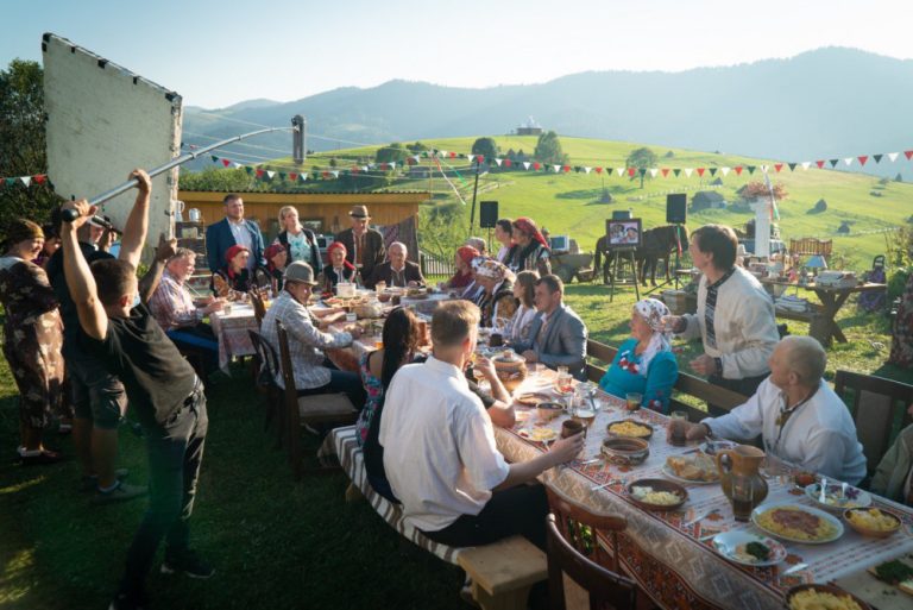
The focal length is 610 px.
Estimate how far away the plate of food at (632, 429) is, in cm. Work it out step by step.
Edges: (607, 425), (653, 431)
True size ≈ 25.9 cm
Size in pixels = sqrt((653 - 607)^2 + (431 - 425)^2) = 46 px
Depth = focal length * true size / size in pixels = 610 * 25.9 / 46 = 343.5 cm
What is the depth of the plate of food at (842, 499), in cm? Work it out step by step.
Edges: (806, 497), (871, 497)
True size ≈ 28.0 cm
Size in pixels = 871 - 806 = 65 px
Depth = focal length * true size / size in pixels = 610 * 28.0 / 65 = 262.8 cm
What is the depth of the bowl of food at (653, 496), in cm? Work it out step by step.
Edges: (627, 494), (687, 494)
True size ≈ 26.4 cm
Size in pixels = 687 - 627 = 60 px
Depth = focal length * true size / size in pixels = 610 * 26.4 / 60 = 268.4 cm
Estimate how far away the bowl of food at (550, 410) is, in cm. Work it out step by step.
Edges: (536, 411), (564, 411)
True size ≈ 17.0 cm
Size in pixels = 564 - 536 = 28 px
Depth = focal length * true size / size in pixels = 610 * 17.0 / 28 = 370.4 cm
